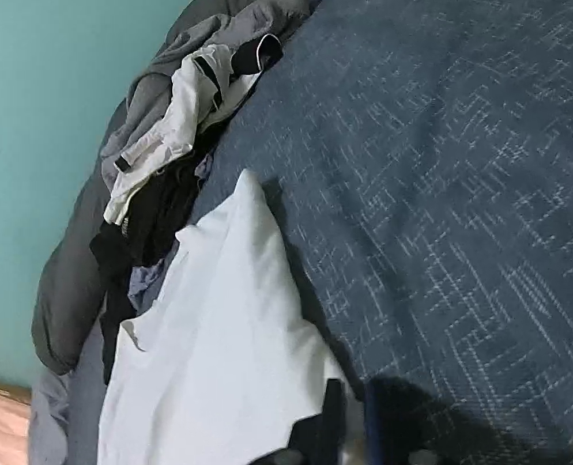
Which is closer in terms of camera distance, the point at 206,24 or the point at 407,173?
the point at 407,173

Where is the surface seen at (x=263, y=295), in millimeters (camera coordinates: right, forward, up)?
(-12, 188, -33)

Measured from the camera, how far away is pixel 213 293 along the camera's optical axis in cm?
24.9

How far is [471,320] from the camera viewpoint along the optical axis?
106 mm

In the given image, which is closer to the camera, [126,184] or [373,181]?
[373,181]

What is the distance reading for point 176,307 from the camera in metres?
0.340

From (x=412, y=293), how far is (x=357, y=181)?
81 millimetres

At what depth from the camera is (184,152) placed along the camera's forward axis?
48.8cm

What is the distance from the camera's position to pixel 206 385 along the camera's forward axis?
21.6 centimetres

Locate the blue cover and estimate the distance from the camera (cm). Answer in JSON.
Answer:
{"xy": [556, 193], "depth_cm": 9.2}

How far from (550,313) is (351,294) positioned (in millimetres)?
89

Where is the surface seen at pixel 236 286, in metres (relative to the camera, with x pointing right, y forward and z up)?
(-0.031, 0.218, -0.032)

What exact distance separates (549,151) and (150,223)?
19.45 inches

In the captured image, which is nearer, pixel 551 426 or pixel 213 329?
pixel 551 426

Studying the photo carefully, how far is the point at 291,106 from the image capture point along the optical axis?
34.4cm

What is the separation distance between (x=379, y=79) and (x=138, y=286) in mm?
448

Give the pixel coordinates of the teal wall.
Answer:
[8,78]

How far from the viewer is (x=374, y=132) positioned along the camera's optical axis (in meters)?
0.202

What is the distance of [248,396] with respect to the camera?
168 mm
